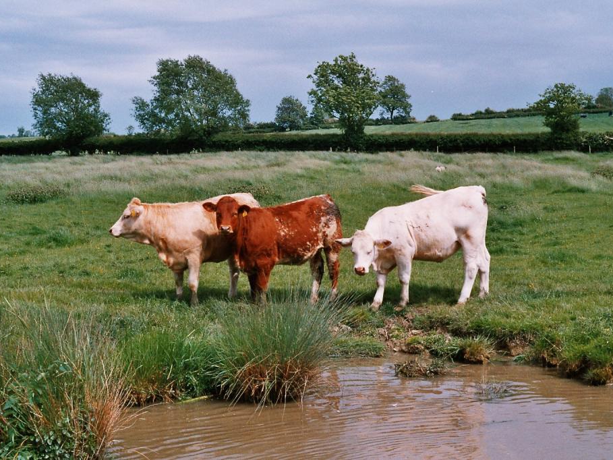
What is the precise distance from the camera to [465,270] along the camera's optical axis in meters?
13.5

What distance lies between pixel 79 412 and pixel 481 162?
35140 mm

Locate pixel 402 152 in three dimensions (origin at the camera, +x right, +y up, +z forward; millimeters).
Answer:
(6838, 5475, 50894)

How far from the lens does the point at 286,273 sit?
1684cm

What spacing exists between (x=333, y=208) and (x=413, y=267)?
3934 millimetres

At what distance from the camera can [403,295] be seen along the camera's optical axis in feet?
43.4

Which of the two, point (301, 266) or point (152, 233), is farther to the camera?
point (301, 266)

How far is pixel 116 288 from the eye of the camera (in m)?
15.0

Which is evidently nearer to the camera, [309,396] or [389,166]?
[309,396]

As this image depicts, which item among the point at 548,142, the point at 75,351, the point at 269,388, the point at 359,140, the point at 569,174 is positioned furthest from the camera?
the point at 359,140

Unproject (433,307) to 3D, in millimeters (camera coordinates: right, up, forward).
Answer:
(2308, -1410, 12987)

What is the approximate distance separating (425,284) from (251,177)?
54.7 ft

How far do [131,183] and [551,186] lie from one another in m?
17.1

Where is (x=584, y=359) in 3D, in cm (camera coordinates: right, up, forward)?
(383, -179, 985)

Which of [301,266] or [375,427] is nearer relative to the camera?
[375,427]

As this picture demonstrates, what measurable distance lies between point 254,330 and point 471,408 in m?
2.75

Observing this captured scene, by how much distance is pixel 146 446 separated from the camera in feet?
24.1

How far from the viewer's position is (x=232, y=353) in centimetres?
877

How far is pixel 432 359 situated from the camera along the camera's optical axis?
10.5 m

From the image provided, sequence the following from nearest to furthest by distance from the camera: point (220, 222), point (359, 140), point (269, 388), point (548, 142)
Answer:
point (269, 388)
point (220, 222)
point (548, 142)
point (359, 140)

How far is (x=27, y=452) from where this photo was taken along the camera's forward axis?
6220 mm

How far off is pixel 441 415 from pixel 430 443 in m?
0.97

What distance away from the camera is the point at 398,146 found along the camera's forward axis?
6593cm
